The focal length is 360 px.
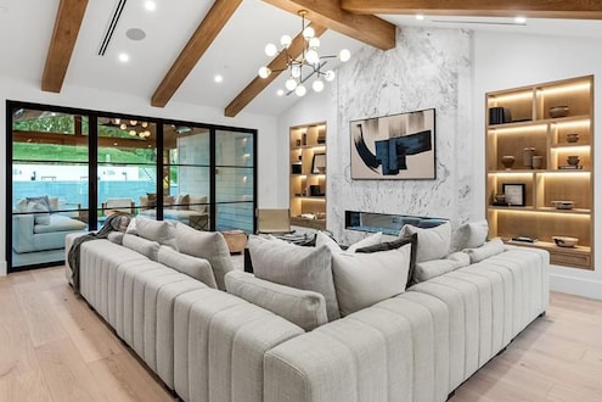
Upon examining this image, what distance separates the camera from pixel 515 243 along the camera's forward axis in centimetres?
471

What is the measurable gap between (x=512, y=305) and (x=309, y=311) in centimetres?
189

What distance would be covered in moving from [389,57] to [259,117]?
3256mm

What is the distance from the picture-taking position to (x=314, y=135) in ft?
25.2

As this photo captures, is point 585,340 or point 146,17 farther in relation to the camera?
point 146,17

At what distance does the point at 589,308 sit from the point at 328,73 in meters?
3.77

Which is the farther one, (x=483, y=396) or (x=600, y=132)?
(x=600, y=132)

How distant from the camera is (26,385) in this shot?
7.60ft

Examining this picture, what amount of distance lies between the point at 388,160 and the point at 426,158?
2.17 ft

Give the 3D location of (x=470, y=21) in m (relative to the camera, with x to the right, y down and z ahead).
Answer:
(2.09, -2.23, 4.39)

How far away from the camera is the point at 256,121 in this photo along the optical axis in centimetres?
792

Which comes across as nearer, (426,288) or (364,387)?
(364,387)

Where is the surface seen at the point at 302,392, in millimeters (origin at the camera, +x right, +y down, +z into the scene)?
(3, 655, 1273)

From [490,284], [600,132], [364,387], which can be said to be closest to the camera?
[364,387]

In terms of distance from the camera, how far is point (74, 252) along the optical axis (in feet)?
12.8

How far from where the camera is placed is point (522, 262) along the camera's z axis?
2.95m

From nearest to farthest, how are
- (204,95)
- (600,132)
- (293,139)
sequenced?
(600,132)
(204,95)
(293,139)

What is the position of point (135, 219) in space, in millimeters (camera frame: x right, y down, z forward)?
(-1730, 192, 3738)

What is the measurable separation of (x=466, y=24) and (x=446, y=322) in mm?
4162

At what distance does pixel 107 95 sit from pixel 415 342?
237 inches

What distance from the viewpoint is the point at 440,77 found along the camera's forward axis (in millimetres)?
5242

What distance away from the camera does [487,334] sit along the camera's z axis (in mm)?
2426

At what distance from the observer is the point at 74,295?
405 cm
